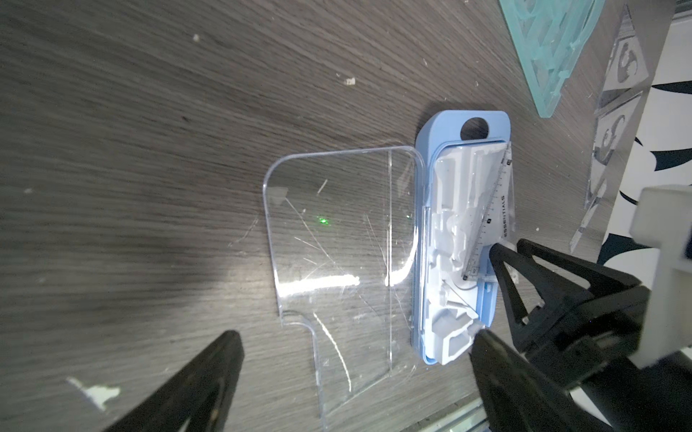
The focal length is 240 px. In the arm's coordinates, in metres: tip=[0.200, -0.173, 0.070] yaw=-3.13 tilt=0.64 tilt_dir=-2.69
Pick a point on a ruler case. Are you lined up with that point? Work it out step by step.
Ruler case: pixel (442, 127)
Going straight down, the gripper lands at: (296, 285)
Gap right in the picture ≈ 0.099 m
Gap up in the picture ≈ 0.085 m
Picture right, in the arm's axes = (cos(yaw), sin(yaw)) = (cos(-3.13), sin(-3.13)) = (-1.000, -0.012)
Picture up, in the arm's axes = (-sin(yaw), cos(yaw)) = (0.012, -1.000)
Move = gap right * picture right + gap up * picture up = 0.099 * (-1.000, -0.012) + 0.085 * (0.012, -1.000) = (-0.098, -0.086) m
Target = tip + move = (0.200, -0.173) + (-0.098, -0.086) = (0.102, -0.259) m
Length of the move = sqrt((-0.098)^2 + (-0.086)^2) = 0.130 m
Lined up (within 0.02 m)? 0.130 >= 0.02, so no
